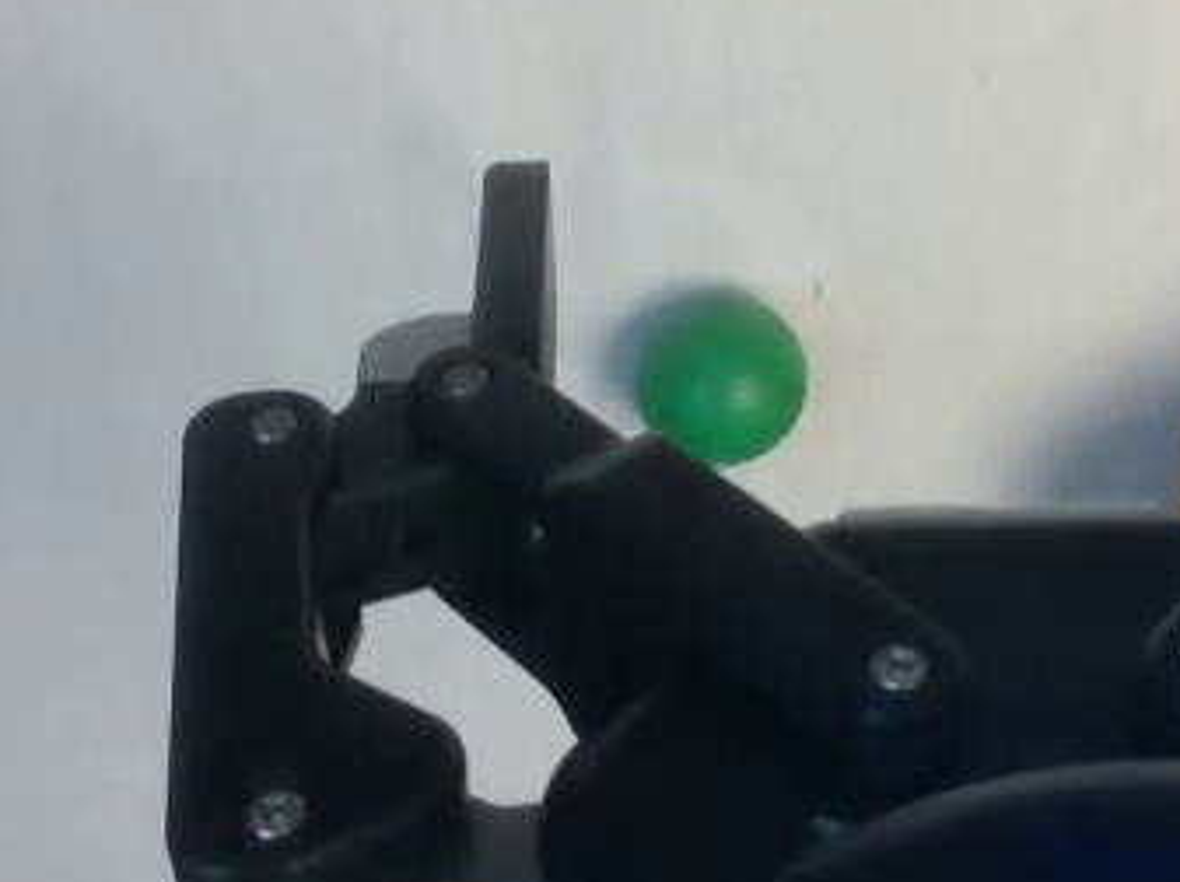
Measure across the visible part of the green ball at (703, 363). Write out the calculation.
True span ≈ 4.2 cm
Opposite edges: (652, 329), (792, 422)
Span in the image = √((792 − 652)² + (422 − 329)²) = 168 px
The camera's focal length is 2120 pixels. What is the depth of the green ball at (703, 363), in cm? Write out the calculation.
Depth = focal length × true span ÷ span in the image = 2120 × 4.2 ÷ 168 = 53.0 cm
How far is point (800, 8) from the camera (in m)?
0.500
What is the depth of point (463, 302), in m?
0.546
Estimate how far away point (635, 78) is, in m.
0.508
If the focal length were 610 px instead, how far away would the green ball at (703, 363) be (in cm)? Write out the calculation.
Depth = focal length × true span ÷ span in the image = 610 × 4.2 ÷ 168 = 15.2 cm
